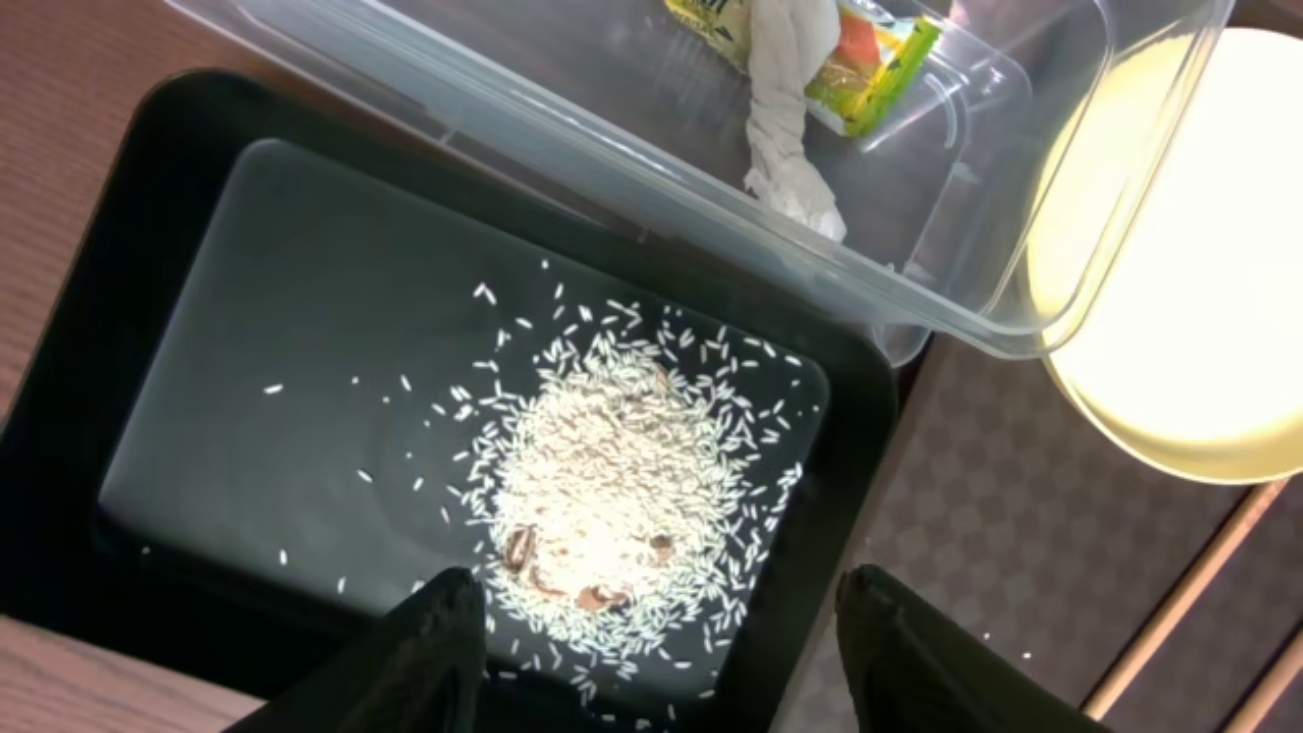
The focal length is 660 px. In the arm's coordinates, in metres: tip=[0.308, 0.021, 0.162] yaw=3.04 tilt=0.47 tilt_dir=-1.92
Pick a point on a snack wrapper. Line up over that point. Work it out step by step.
Snack wrapper: at (866, 74)
Spot straight below the gripper: (601, 453)
Gap right in the image ≈ 0.100 m
Gap up in the image ≈ 0.149 m
Image right, in the arm's axes = (cos(yaw), sin(yaw)) = (cos(3.04), sin(3.04)) = (-0.995, 0.101)
Image up, in the arm's axes = (-sin(yaw), cos(yaw)) = (-0.101, -0.995)
Move = gap right × image right + gap up × image up = 0.100 × (-0.995, 0.101) + 0.149 × (-0.101, -0.995) = (-0.115, -0.138) m
Goal = tip + move = (0.308, 0.021) + (-0.115, -0.138) = (0.193, -0.117) m
Length of the move = √((-0.115)² + (-0.138)²) = 0.180 m
Lined up before the move (within 0.02 m)? 0.180 ≥ 0.02, so no
